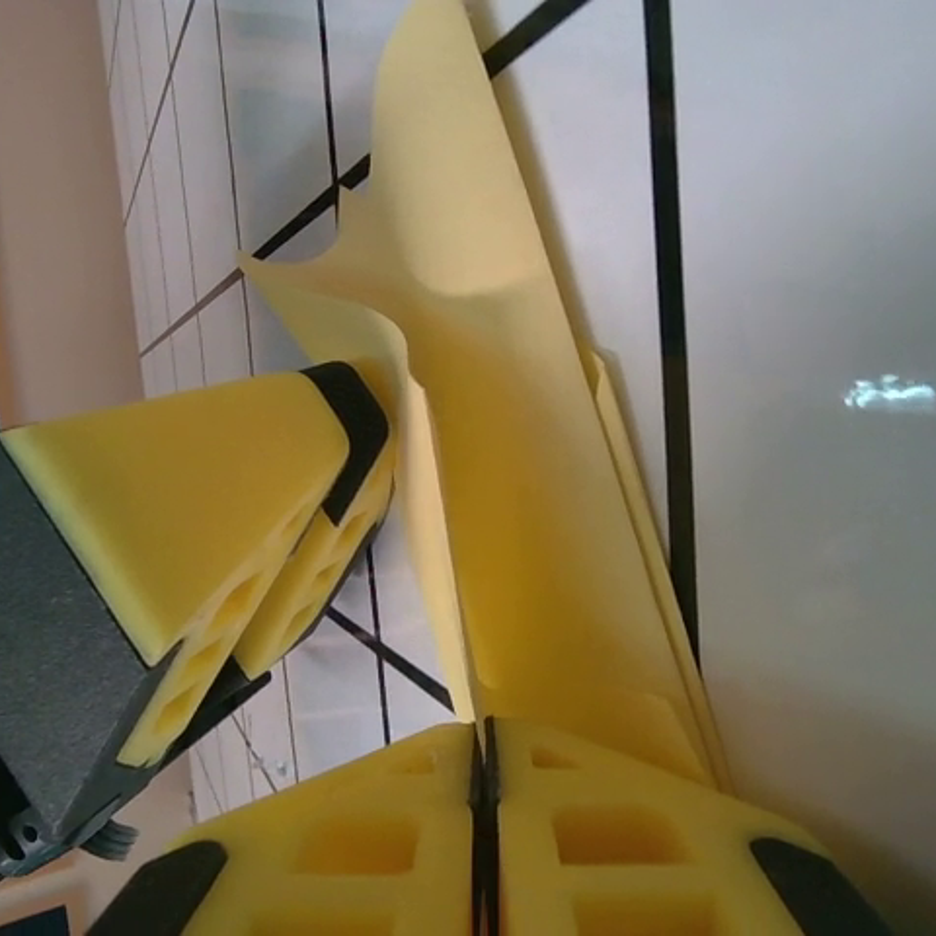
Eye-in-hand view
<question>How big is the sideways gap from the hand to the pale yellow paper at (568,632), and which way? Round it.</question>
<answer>1 centimetre to the right</answer>
